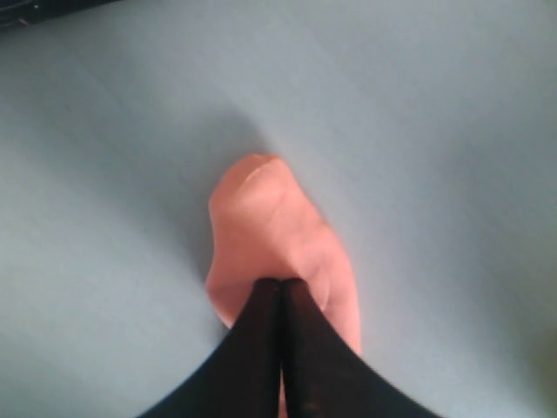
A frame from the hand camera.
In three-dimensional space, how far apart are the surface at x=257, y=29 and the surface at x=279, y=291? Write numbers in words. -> Six centimetres
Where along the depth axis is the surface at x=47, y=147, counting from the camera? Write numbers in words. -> Twelve centimetres
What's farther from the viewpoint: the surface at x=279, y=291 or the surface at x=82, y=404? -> The surface at x=82, y=404
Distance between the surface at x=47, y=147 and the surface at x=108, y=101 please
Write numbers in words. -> Two centimetres
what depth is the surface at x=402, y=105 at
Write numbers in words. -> Eleven centimetres
